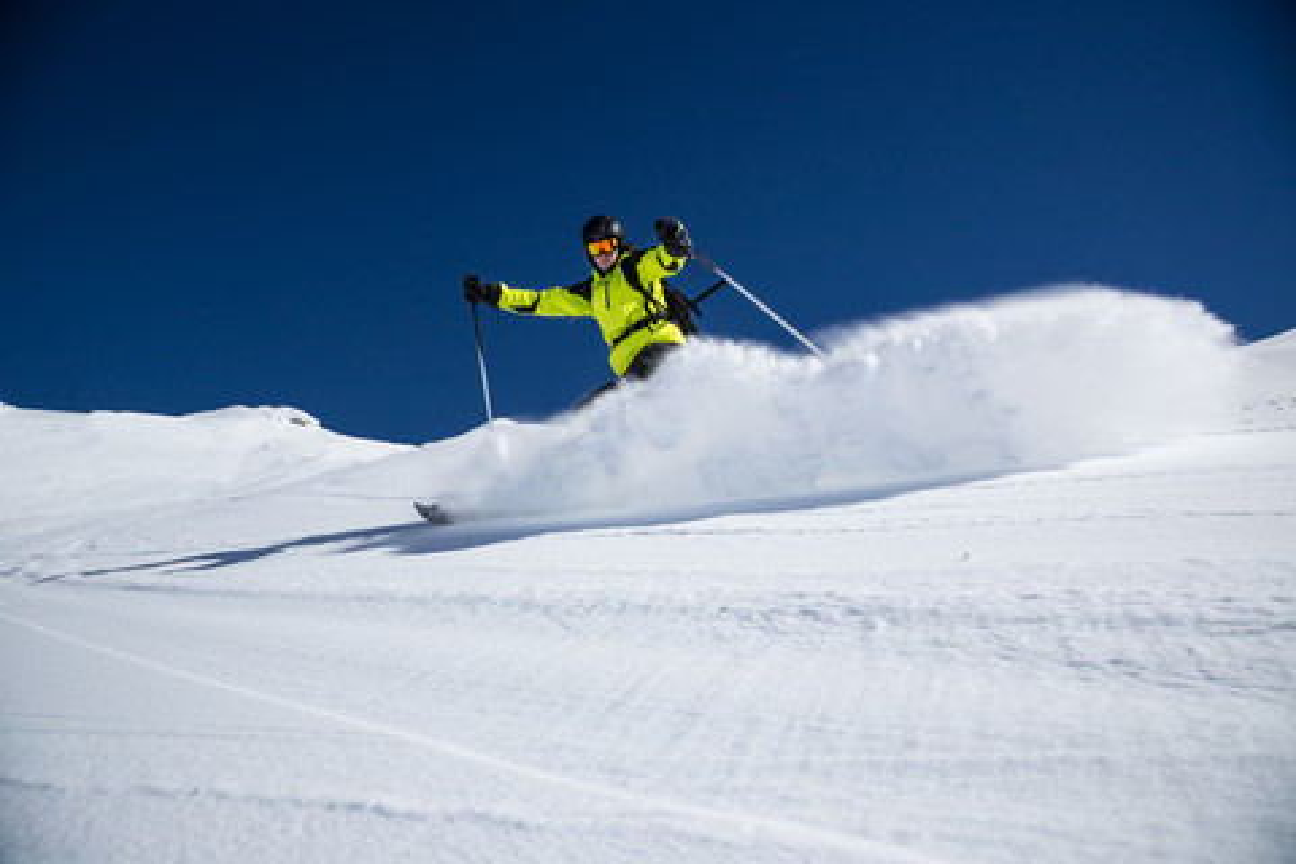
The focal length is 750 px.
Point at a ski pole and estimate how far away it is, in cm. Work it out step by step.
Location: (760, 303)
Edge pixels: (689, 249), (827, 357)
Apparent span = sqrt((827 - 689)^2 + (357 - 249)^2) = 175 px
True span: about 103.6 cm
Distance = focal length * true span / apparent span = 750 * 103.6 / 175 = 444.0 cm
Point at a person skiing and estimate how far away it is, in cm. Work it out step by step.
Location: (611, 295)
Edge pixels: (465, 298), (665, 295)
Apparent span = sqrt((665 - 465)^2 + (298 - 295)^2) = 200 px
True span: about 117.3 cm
Distance = focal length * true span / apparent span = 750 * 117.3 / 200 = 439.9 cm
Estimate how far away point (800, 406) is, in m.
3.495
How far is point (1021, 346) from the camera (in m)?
3.370
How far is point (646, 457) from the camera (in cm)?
366.0
